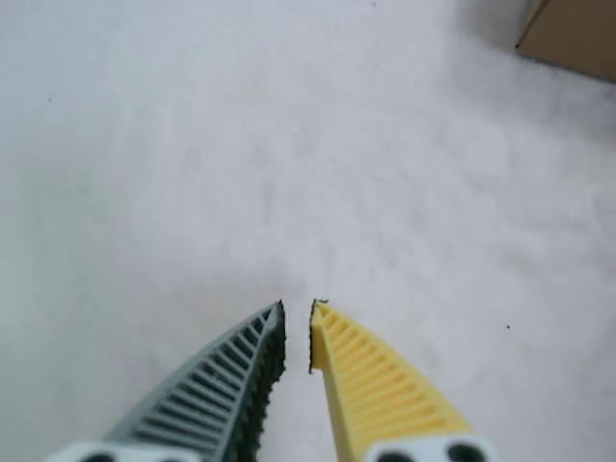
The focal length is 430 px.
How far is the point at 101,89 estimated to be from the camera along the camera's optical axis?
0.182 meters

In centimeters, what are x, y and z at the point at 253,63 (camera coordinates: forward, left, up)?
(18.5, 2.3, 7.2)

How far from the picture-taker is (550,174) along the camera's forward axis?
0.169 meters

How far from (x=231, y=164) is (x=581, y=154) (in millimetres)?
138

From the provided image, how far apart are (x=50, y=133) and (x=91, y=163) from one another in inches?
0.90

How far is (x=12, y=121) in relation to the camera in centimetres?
17.8

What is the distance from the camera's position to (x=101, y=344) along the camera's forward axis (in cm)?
15.2

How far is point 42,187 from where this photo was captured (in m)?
0.169

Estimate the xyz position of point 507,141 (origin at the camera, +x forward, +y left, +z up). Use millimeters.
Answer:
(174, -79, 36)

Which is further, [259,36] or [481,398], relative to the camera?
[259,36]

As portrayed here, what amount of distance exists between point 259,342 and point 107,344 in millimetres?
73

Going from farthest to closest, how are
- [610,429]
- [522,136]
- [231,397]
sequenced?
[522,136], [610,429], [231,397]

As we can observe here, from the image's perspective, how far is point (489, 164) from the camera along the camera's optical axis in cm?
17.1

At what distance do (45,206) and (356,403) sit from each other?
14.1 cm

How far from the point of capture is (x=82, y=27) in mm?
191

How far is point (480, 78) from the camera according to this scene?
183 millimetres

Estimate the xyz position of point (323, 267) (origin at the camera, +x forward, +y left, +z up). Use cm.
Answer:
(15.9, -0.6, -1.3)

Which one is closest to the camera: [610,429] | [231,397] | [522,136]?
[231,397]

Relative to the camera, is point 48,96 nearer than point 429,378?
No

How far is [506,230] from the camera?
162mm

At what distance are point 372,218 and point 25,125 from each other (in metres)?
0.145

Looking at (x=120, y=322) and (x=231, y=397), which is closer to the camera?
(x=231, y=397)

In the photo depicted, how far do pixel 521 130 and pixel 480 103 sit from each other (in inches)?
0.76
